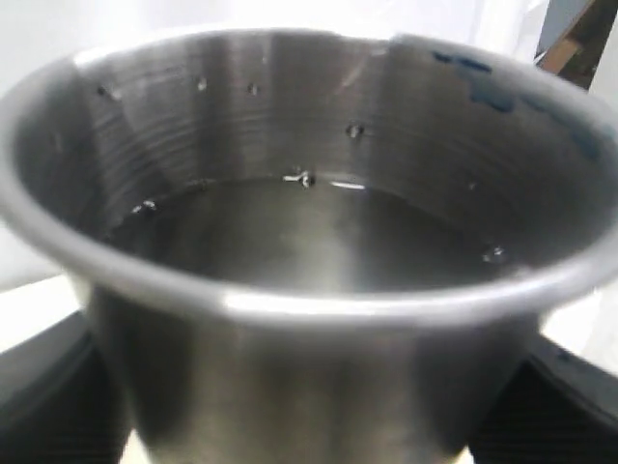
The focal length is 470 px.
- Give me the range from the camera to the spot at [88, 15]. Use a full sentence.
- The spot at [88, 15] has a depth from the camera of 36.1 centimetres.
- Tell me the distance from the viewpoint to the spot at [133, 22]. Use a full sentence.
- In this image, the depth of the spot at [133, 22] is roughly 38.7 centimetres.
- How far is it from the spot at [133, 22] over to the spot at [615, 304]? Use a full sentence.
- In the real scene, the spot at [133, 22] and the spot at [615, 304] are separated by 52.3 centimetres, point to point.
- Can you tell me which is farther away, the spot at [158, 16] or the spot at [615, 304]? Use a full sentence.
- Ranking the spot at [158, 16] and the spot at [615, 304] by depth, the farther comes out as the spot at [615, 304].
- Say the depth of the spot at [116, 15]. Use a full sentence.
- The camera is separated from the spot at [116, 15] by 37.5 centimetres.
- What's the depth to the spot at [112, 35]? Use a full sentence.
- In camera coordinates, the spot at [112, 35] has a depth of 37.9 centimetres.
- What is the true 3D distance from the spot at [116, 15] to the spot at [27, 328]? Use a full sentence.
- The distance separating the spot at [116, 15] and the spot at [27, 328] is roughly 25.0 centimetres.
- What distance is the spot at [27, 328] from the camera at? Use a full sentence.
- The scene depth at the spot at [27, 328] is 36.6 centimetres.
